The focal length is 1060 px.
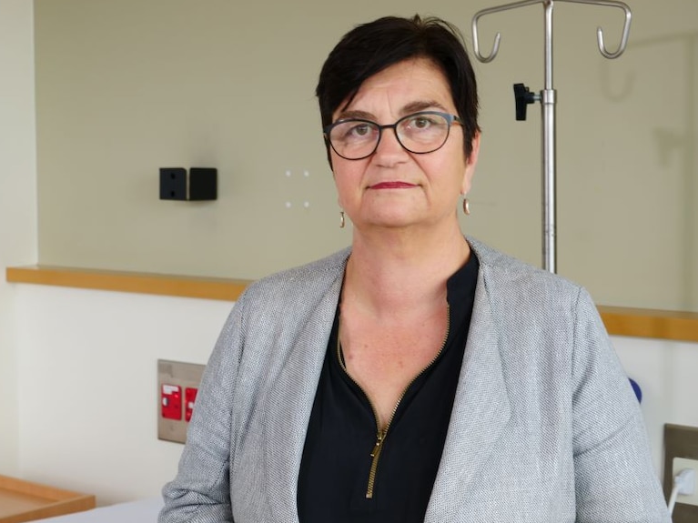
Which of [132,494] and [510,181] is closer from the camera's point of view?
[510,181]

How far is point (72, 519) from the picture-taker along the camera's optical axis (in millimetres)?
2184

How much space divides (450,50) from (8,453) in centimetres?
206

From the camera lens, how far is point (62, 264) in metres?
2.92

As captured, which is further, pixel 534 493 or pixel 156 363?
pixel 156 363

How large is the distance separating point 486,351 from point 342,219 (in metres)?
0.34

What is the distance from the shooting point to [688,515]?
1.93 metres

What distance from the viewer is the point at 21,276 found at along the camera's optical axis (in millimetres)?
2861

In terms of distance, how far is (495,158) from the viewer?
2.14 metres

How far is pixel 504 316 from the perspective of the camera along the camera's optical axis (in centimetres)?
137

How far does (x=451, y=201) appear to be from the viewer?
137cm

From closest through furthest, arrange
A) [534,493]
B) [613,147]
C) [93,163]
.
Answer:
[534,493] → [613,147] → [93,163]

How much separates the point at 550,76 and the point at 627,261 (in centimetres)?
40

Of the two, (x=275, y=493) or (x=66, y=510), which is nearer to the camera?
(x=275, y=493)

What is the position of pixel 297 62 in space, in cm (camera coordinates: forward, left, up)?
(241, 12, 45)

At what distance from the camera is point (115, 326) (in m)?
2.73

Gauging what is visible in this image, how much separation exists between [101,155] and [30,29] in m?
0.43

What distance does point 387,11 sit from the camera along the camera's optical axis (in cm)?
225

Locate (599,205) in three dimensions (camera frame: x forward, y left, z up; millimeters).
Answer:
(2020, -479, 108)

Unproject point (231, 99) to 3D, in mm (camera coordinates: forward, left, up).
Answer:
(2531, 280, 387)

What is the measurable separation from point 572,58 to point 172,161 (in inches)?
42.4

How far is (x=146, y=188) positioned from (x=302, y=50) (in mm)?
593

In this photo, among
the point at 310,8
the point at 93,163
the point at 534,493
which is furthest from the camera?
the point at 93,163
